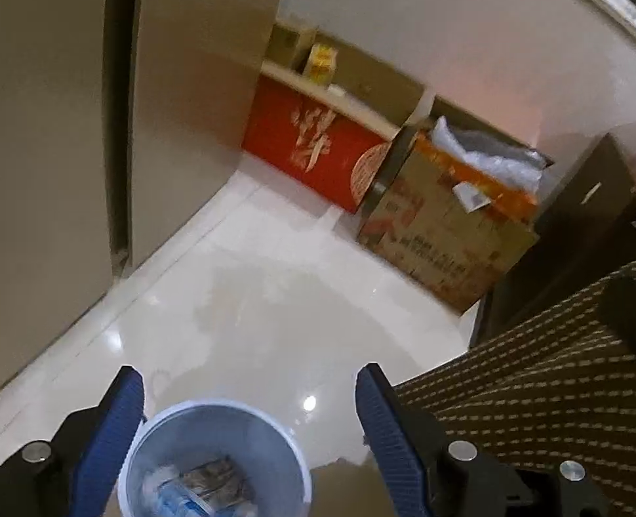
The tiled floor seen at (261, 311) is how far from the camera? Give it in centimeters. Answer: The camera is 91.8 centimeters from the tiled floor seen at (261, 311).
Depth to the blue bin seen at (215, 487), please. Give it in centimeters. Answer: Estimated at 56.2 centimeters.
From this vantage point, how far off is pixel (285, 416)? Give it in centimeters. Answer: About 78.6 centimeters.
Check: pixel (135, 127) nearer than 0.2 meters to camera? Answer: No
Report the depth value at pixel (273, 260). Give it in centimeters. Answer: Approximately 102.2 centimeters.
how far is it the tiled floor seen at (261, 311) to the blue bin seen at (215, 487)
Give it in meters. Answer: 0.435 meters
